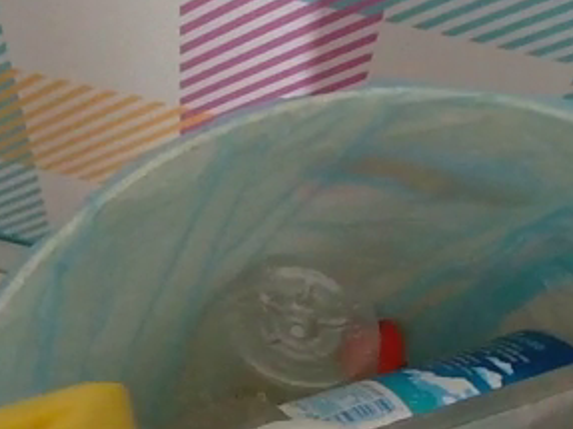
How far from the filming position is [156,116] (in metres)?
0.411

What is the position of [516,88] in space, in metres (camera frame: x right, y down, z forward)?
(0.103, -0.056, 0.341)

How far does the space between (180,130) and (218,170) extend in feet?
0.621

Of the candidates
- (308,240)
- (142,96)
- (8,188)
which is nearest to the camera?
(308,240)

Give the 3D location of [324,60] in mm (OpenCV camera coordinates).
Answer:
(17, -70, 351)

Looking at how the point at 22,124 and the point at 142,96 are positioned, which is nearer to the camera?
the point at 142,96

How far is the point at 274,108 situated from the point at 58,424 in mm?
160

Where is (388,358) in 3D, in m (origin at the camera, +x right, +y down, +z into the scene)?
(0.044, 0.060, 0.339)

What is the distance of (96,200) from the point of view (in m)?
0.210

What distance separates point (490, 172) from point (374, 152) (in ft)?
0.135

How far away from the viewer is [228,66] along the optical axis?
0.367 m

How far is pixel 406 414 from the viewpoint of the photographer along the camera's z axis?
0.235 metres

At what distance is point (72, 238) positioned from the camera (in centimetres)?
20.5

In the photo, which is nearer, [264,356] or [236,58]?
[264,356]

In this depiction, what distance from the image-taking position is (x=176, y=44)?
36.2 centimetres

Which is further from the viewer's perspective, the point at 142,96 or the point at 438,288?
the point at 142,96

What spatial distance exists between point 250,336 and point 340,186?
61 millimetres

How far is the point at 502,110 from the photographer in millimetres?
244

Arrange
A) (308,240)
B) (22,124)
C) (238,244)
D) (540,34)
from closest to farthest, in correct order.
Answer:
(238,244), (308,240), (540,34), (22,124)

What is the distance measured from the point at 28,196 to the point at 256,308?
266 millimetres

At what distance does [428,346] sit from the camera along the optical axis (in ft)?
1.163

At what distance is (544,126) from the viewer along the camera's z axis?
246mm

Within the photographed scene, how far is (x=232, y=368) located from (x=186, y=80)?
0.162 m
